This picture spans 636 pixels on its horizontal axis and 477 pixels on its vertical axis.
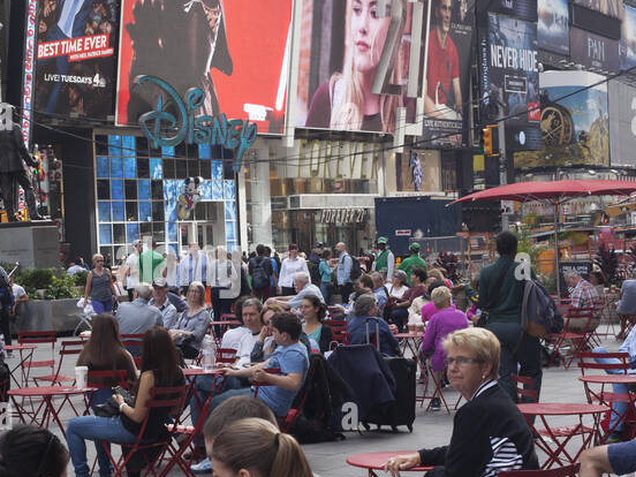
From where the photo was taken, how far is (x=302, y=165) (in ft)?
204

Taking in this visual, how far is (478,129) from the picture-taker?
77.4m

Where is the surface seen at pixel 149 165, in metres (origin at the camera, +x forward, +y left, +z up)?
(52.85, 6.43, 2.79)

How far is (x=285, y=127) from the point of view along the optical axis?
192 ft

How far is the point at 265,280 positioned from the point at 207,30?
81.4ft

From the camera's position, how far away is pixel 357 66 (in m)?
63.0

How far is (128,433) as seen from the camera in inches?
404

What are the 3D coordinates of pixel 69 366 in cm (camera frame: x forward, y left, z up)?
(2122, 384, -198)

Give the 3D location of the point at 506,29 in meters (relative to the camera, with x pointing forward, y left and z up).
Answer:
(80.03, -10.43, 11.64)

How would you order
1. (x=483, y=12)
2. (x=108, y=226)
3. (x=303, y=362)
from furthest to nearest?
(x=483, y=12) → (x=108, y=226) → (x=303, y=362)

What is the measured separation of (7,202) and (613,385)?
23.2 m

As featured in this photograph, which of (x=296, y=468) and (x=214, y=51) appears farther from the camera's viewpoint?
(x=214, y=51)

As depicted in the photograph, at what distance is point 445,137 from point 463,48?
14.8ft

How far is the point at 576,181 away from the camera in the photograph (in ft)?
97.0

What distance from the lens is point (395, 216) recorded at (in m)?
48.9

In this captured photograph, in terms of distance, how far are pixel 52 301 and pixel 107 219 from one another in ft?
83.0

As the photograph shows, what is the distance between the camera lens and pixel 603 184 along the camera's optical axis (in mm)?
29392

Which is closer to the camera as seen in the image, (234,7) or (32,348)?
(32,348)

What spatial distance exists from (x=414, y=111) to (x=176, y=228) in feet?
57.0

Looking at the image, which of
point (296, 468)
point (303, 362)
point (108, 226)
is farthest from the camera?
point (108, 226)

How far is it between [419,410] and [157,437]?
5.99m

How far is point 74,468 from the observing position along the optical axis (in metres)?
11.3

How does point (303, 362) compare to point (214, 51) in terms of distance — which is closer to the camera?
point (303, 362)
